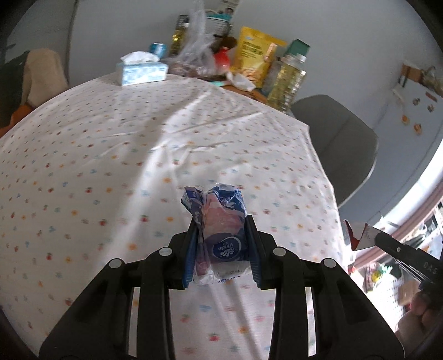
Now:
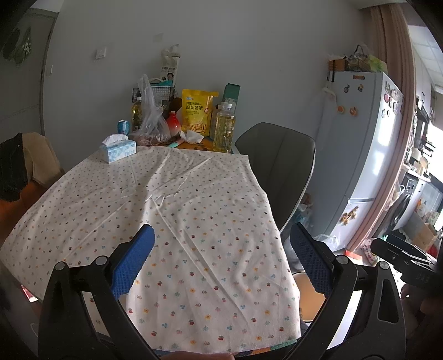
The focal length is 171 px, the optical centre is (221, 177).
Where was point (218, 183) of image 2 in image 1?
[276, 149]
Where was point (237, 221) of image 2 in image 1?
[304, 228]
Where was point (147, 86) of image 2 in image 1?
[200, 10]
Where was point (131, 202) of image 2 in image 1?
[130, 145]
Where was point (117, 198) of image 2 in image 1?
[108, 135]
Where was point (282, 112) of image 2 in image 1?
[345, 94]
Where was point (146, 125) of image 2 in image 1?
[187, 52]
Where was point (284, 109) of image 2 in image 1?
[348, 91]
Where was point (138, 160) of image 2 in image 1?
[164, 88]
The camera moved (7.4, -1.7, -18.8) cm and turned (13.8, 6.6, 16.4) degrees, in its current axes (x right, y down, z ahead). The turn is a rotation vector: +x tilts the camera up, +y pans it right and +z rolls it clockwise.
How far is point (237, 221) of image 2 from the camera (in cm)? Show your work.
In image 1: (304, 228)
Lens distortion: too large to triangulate
Depth by eye: about 38.5 cm
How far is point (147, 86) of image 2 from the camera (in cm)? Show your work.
In image 1: (200, 10)
Lens distortion: too large to triangulate
Depth by eye: about 71.1 cm
